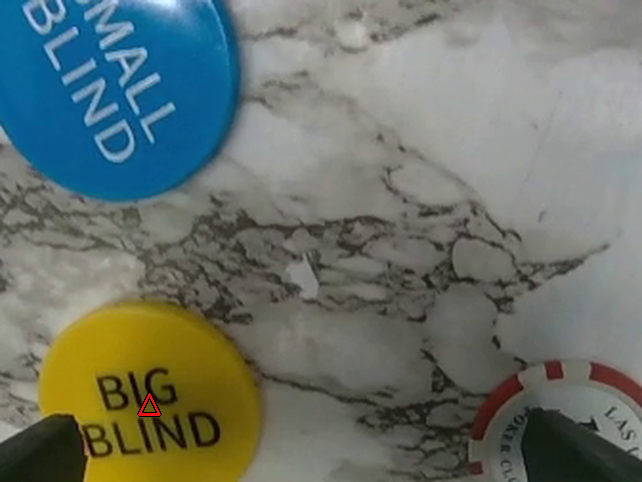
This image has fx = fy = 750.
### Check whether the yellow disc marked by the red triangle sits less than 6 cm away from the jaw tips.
Yes.

